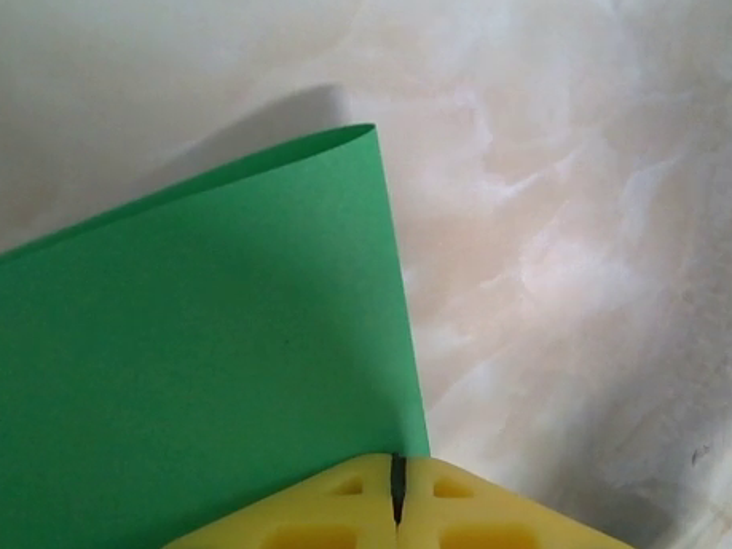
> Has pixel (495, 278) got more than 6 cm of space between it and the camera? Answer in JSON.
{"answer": true}
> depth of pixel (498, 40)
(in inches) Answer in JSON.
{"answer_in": 3.3}
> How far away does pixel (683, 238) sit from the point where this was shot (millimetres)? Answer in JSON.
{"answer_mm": 137}
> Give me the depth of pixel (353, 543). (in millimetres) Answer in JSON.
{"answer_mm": 72}
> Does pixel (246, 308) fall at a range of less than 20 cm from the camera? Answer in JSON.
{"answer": true}
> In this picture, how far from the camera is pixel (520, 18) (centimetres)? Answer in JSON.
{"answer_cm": 8.6}
